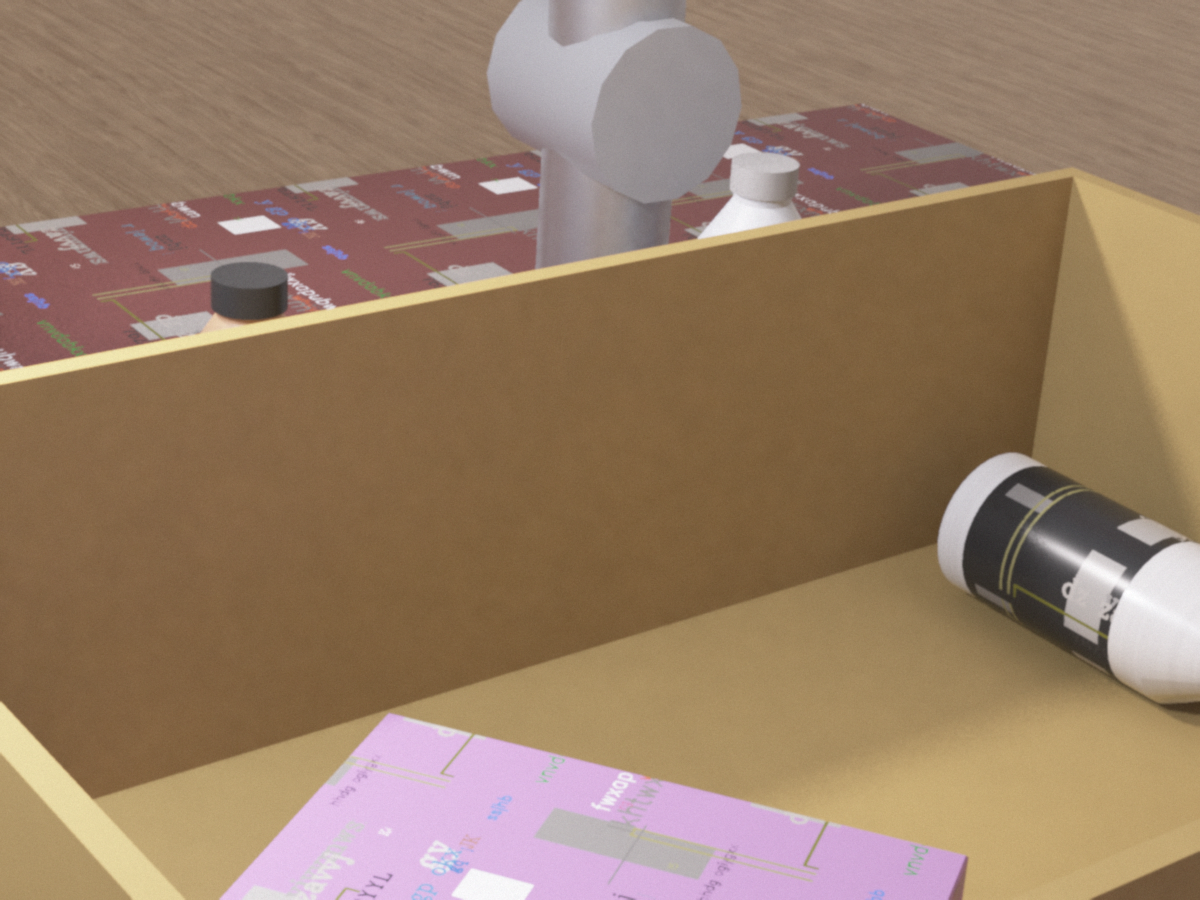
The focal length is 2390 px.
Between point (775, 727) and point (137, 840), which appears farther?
point (775, 727)

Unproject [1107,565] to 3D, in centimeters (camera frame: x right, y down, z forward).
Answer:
(20.3, 4.6, 95.7)

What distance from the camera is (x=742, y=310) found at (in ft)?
3.157

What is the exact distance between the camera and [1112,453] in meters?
1.068

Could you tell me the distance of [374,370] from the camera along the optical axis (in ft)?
2.830

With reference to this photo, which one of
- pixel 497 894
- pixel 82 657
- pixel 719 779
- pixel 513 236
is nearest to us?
pixel 497 894

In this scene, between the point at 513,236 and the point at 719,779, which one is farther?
the point at 513,236

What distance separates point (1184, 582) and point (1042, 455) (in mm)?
176

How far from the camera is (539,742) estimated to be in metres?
0.912

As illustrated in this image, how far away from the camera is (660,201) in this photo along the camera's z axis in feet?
3.782

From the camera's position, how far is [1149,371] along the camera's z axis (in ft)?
3.414

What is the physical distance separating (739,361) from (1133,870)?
1.449ft

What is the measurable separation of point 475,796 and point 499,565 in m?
0.179

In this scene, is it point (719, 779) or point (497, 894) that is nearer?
point (497, 894)

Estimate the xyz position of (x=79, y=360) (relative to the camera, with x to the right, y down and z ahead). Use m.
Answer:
(-0.173, -0.030, 0.796)

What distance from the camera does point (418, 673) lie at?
930 mm

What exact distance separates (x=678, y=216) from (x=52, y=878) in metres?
0.990

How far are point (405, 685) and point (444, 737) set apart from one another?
130 mm

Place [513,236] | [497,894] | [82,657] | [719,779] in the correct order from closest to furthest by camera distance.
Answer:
[497,894] < [82,657] < [719,779] < [513,236]

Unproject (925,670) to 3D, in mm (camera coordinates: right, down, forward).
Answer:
(134, 90, 982)

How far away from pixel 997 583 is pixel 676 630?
135 mm

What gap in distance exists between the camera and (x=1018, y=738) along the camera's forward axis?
0.936m

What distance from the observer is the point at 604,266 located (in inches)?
35.86
